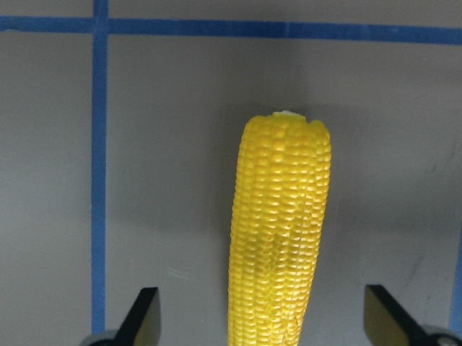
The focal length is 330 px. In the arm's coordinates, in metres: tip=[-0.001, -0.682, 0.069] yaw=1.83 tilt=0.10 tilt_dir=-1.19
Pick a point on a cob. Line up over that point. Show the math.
Cob: pixel (278, 231)
Where the gripper would land: (259, 280)
Error right in the picture ≈ 0.009 m
Error up in the picture ≈ 0.027 m
Picture right, in the arm's axes = (cos(yaw), sin(yaw)) = (cos(1.83), sin(1.83)) = (-0.256, 0.967)
Picture up, in the arm's axes = (-sin(yaw), cos(yaw)) = (-0.967, -0.256)
Move = error right · picture right + error up · picture up = 0.009 · (-0.256, 0.967) + 0.027 · (-0.967, -0.256) = (-0.028, 0.002) m
Goal = tip + move = (-0.001, -0.682) + (-0.028, 0.002) = (-0.029, -0.680) m
Length of the move = √((-0.028)² + 0.002²) = 0.028 m
Lined up already (within 0.02 m)? 0.028 ≥ 0.02, so no
